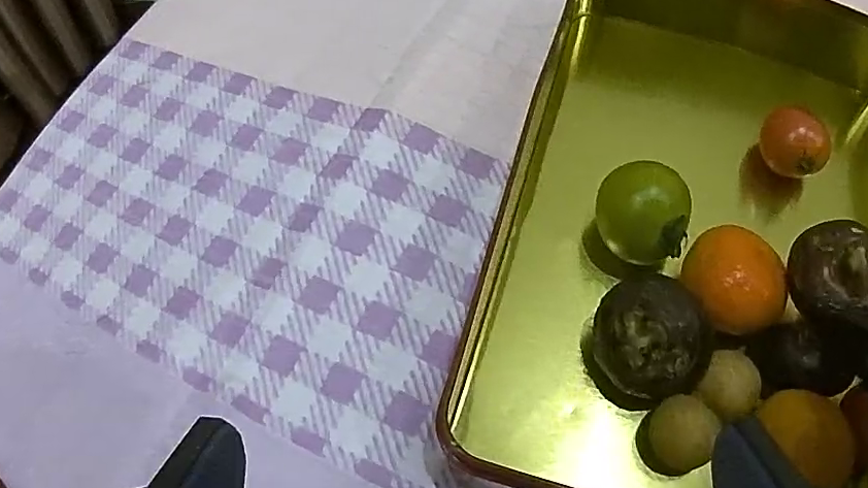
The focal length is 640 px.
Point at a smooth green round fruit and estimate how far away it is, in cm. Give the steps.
Pixel: (644, 206)
Opposite edges: (595, 213), (690, 213)
Size in pixels = 690 − 595 = 95 px
Real size ≈ 3.4 cm
Distance from the camera = focal length × real size ÷ size in pixels = 640 × 3.4 ÷ 95 = 22.9 cm
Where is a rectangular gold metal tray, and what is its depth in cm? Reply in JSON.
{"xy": [667, 62], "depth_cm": 28.9}
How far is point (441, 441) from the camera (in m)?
0.162
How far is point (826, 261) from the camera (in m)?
0.189
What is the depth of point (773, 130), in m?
0.245
